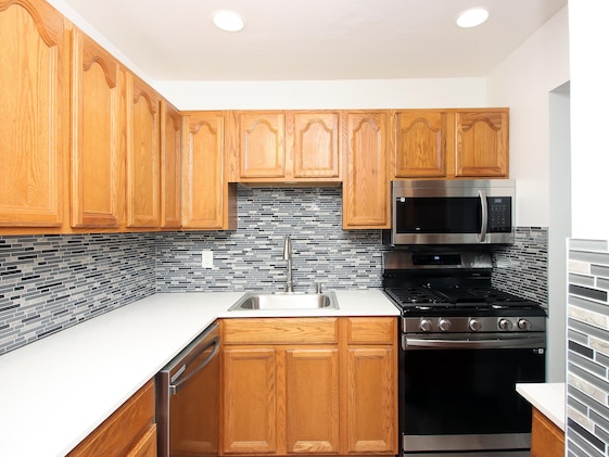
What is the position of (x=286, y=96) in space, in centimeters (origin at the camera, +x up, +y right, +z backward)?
(97, -13, -246)

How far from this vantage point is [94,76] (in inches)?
52.8

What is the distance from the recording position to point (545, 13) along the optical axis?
1710 mm

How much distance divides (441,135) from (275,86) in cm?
123

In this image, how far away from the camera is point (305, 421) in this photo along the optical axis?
1918 millimetres

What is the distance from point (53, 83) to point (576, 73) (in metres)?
1.50

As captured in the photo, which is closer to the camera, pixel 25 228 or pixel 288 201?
pixel 25 228

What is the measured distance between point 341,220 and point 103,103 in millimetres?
1617

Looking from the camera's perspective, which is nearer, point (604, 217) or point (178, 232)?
point (604, 217)

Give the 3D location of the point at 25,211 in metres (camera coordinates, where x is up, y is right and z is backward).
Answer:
(0.05, -0.84, -1.02)

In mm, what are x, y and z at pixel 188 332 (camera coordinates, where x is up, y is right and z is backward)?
(-474, -528, -1527)

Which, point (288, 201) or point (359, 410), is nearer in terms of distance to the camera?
point (359, 410)

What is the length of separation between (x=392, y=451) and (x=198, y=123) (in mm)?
2324

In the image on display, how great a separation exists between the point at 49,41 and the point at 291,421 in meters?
2.05

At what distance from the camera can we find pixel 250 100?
2463 millimetres

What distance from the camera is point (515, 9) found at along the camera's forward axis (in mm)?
1669

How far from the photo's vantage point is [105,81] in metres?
1.42

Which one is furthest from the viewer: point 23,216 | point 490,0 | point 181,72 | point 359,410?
point 181,72

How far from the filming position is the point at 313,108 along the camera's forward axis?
2448 millimetres

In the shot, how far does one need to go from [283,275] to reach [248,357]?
27.9 inches

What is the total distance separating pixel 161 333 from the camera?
151 cm

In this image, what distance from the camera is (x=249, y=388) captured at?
191 cm

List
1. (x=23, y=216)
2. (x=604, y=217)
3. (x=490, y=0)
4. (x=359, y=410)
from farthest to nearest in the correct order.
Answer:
(x=359, y=410)
(x=490, y=0)
(x=23, y=216)
(x=604, y=217)
